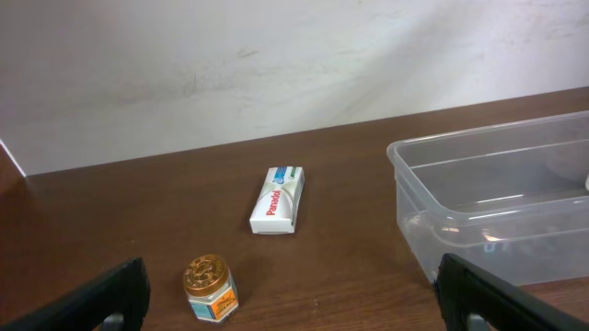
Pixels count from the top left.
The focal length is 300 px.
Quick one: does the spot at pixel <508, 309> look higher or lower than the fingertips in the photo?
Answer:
lower
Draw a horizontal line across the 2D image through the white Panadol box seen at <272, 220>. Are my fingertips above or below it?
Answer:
below
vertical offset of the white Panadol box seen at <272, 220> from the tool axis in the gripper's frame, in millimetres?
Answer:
down: 139
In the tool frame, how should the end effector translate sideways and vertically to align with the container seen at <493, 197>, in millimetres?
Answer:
right: 234, then down: 115
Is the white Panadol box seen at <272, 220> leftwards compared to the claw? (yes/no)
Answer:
yes
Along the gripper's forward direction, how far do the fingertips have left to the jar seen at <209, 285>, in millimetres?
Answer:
107
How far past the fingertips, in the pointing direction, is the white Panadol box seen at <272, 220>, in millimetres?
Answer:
215
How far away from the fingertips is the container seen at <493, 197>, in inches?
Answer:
13.6
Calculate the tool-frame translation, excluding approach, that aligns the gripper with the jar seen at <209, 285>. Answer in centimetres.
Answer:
left: 7.1, then down: 12.6
